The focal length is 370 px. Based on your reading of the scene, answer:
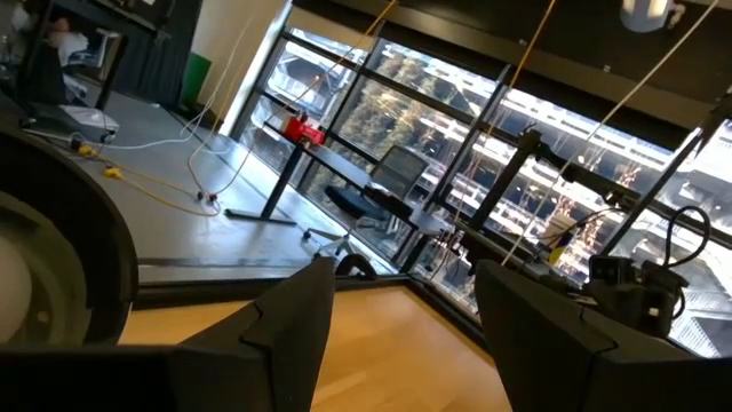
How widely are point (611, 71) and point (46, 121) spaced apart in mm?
4314

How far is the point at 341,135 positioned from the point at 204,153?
61.59 inches

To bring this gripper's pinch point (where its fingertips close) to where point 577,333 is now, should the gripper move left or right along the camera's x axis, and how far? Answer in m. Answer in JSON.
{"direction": "right", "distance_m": 0.025}

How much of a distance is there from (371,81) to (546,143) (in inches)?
134.76

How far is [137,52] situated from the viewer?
13.321ft

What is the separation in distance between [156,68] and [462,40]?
3530 mm

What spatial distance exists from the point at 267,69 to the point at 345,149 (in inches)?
71.49

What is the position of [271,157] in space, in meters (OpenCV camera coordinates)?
(-1.275, -0.682, 4.825)

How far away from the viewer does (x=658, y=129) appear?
9.502 ft

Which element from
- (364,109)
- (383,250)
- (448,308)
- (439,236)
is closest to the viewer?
(448,308)

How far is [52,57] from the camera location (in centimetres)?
255.5

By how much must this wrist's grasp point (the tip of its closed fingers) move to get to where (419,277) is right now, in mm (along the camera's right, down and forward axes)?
(108, 142, 772)

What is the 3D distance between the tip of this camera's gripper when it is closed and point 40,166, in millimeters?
155

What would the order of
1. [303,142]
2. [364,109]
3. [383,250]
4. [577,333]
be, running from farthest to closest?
[364,109] → [383,250] → [303,142] → [577,333]

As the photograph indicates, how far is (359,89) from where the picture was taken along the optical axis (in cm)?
442.7

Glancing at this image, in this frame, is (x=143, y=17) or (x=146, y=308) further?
(x=143, y=17)

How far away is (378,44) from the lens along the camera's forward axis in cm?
434.2

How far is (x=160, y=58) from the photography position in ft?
14.337

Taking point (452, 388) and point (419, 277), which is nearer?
point (452, 388)

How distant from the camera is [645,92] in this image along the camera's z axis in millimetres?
2930

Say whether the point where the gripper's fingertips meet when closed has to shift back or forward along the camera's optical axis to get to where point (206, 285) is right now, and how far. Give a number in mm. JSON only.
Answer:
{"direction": "forward", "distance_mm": 311}

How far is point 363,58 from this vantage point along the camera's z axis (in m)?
4.412

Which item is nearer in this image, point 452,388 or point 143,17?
point 452,388

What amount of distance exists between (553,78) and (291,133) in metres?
2.365

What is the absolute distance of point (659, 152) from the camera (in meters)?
2.901

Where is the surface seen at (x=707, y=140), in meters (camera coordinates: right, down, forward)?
(2.478, -0.509, 2.686)

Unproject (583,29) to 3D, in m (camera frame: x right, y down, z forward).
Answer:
(1.864, -1.568, 3.184)
